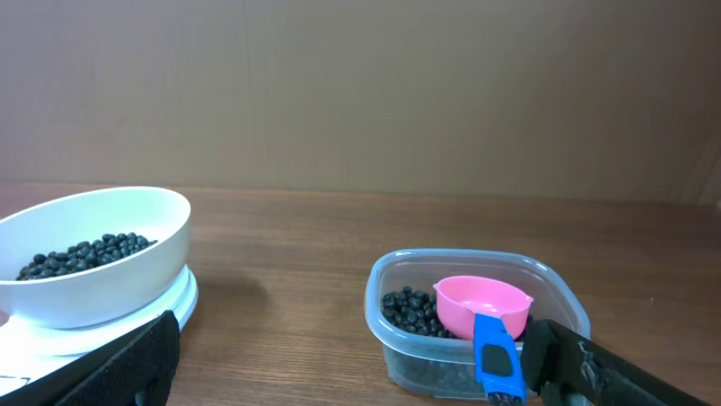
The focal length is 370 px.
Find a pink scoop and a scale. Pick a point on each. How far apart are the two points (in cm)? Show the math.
Pink scoop: pixel (471, 294), depth: about 31.7 cm
Scale: pixel (38, 349), depth: about 28.1 cm
Gap in the image plane: about 34.8 cm
Depth gap = 31.7 - 28.1 = 3.6 cm
Straight-line distance = sqrt(gap in the image plane^2 + depth gap^2) = sqrt(34.8^2 + 3.6^2) = 35.0 cm
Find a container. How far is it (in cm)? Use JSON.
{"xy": [429, 361], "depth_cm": 25.2}
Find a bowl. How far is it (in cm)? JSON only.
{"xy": [79, 299], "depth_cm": 26.4}
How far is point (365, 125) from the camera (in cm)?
58.9
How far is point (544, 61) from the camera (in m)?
0.526
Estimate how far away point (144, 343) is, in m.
0.080
